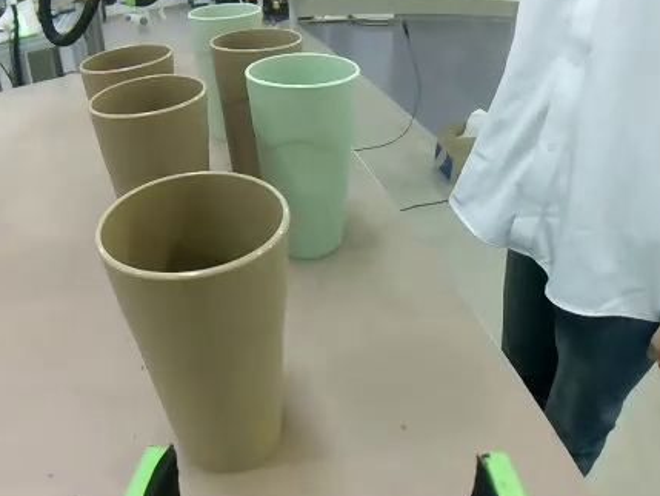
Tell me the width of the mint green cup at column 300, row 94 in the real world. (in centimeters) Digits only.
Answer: 7.2
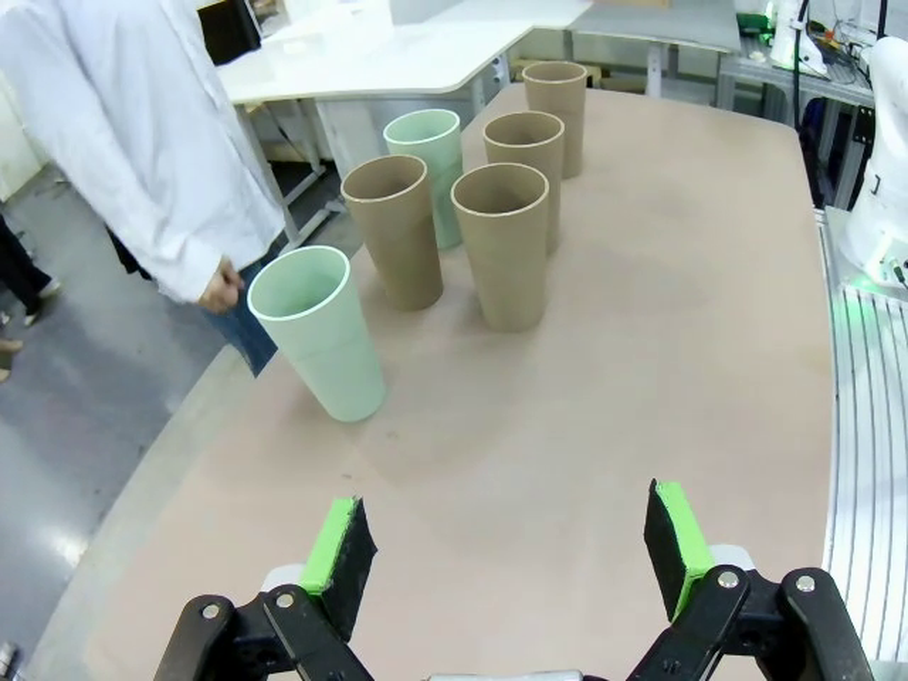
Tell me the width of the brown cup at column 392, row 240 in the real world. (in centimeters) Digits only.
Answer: 7.2
